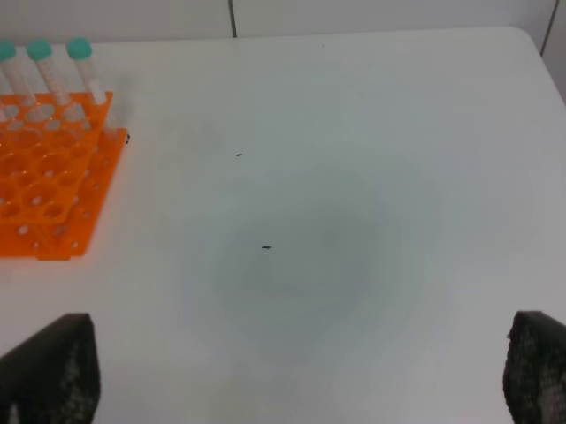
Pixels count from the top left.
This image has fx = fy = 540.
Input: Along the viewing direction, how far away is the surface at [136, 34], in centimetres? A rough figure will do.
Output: roughly 71 centimetres
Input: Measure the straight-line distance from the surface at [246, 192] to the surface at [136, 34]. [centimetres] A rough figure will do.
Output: roughly 33 centimetres
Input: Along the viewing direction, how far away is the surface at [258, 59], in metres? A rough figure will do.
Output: roughly 0.66 metres
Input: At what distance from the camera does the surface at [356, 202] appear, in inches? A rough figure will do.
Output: roughly 20 inches
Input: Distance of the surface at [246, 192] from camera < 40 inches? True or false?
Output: true
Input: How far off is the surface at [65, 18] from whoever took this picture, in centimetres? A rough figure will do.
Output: roughly 70 centimetres
